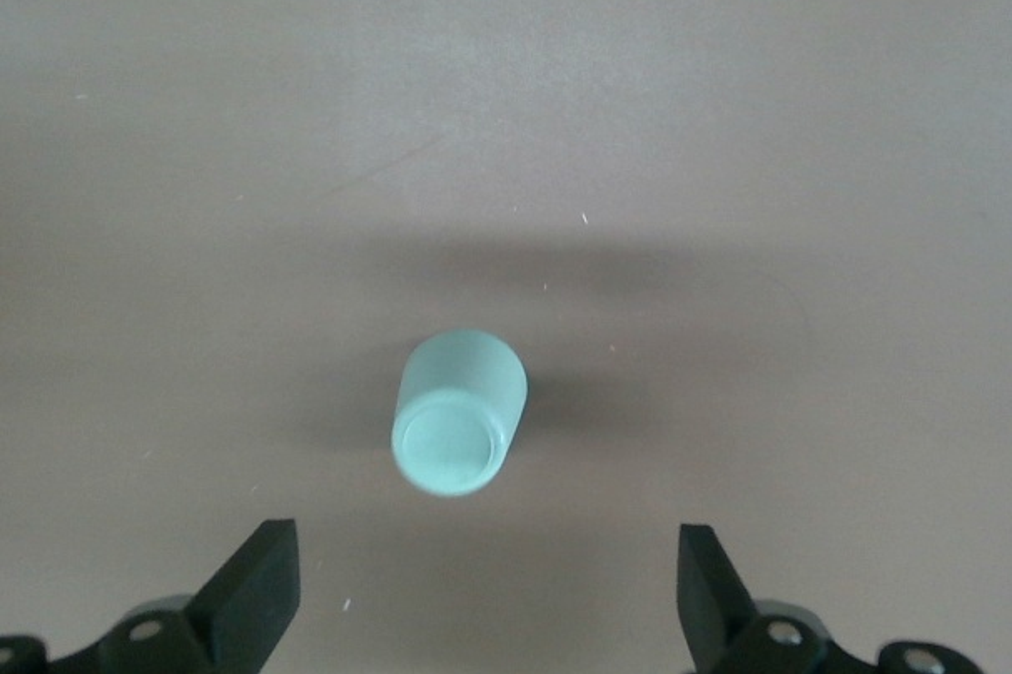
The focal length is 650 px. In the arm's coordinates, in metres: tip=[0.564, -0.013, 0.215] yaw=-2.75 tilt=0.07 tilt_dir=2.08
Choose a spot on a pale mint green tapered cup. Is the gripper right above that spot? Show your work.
Pale mint green tapered cup: pixel (461, 397)
Going straight down, the gripper lands at: (513, 333)
Offset right in the image ≈ -0.023 m
Offset up in the image ≈ -0.011 m
Image right, in the arm's axes = (cos(yaw), sin(yaw)) = (cos(-2.75), sin(-2.75)) = (-0.924, -0.382)
Image up, in the arm's axes = (-sin(yaw), cos(yaw)) = (0.382, -0.924)
Move = offset right × image right + offset up × image up = -0.023 × (-0.924, -0.382) + (-0.011) × (0.382, -0.924) = (0.017, 0.019) m
Goal = tip + move = (0.564, -0.013) + (0.017, 0.019) = (0.581, 0.006) m
Distance to move = √(0.017² + 0.019²) = 0.025 m
Lined up (within 0.02 m)? 0.025 ≥ 0.02, so no
